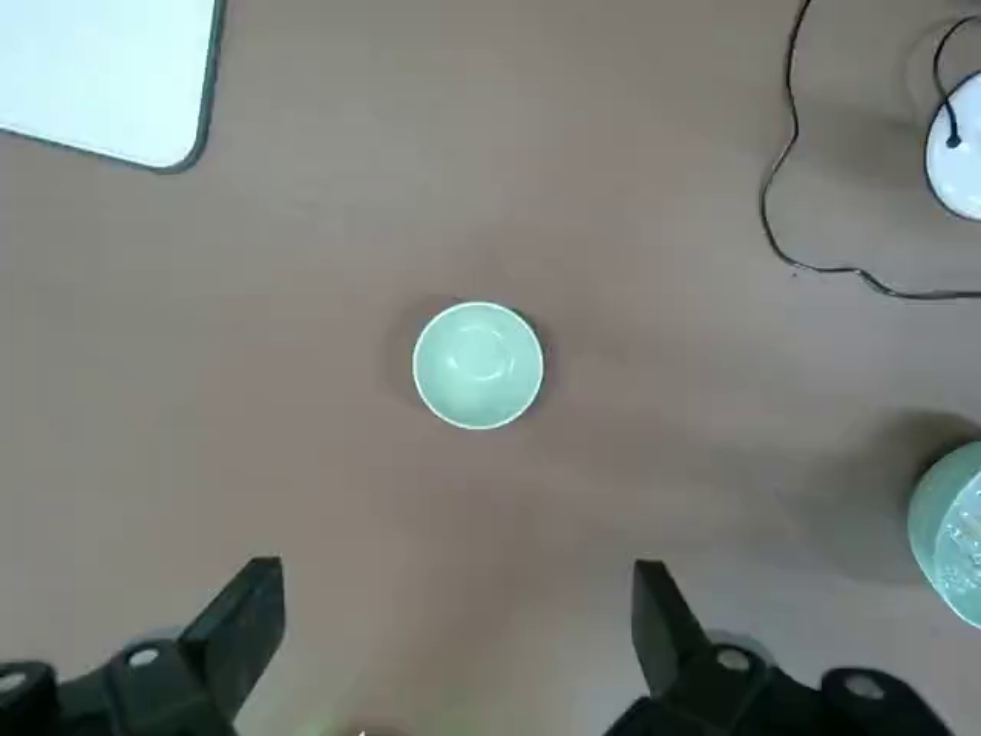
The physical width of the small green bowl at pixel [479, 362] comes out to 12.9 cm.
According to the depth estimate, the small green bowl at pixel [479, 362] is 60.0 cm from the camera.
